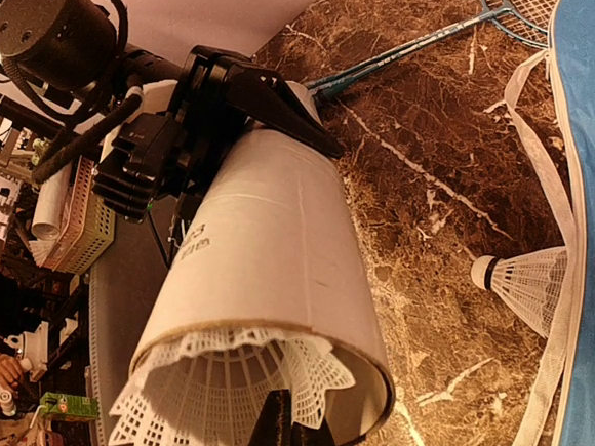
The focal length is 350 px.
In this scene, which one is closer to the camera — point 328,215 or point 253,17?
point 328,215

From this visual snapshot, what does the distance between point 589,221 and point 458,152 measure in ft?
0.468

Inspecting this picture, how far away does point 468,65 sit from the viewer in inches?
12.84

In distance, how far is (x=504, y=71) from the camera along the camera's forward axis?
29.7cm

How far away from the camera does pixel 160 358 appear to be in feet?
0.225

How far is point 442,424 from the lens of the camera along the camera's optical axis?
0.761 ft

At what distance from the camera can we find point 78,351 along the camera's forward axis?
67.1 cm

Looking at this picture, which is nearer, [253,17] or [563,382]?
[563,382]

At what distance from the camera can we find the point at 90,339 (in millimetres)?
637

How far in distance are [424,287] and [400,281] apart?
23mm

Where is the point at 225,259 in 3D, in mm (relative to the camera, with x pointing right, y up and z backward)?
(-18, -9, -84)

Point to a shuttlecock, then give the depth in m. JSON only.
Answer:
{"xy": [223, 414], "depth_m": 0.094}

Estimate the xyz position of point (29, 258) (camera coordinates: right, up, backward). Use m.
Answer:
(-2.599, -0.345, -2.712)

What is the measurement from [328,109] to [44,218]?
1.914 feet

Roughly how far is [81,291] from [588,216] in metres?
0.914

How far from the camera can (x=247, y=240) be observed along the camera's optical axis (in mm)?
91

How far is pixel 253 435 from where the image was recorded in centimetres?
6.8

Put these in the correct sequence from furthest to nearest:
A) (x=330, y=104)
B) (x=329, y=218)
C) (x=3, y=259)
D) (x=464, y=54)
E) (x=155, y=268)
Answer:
(x=3, y=259) > (x=155, y=268) > (x=330, y=104) > (x=464, y=54) > (x=329, y=218)
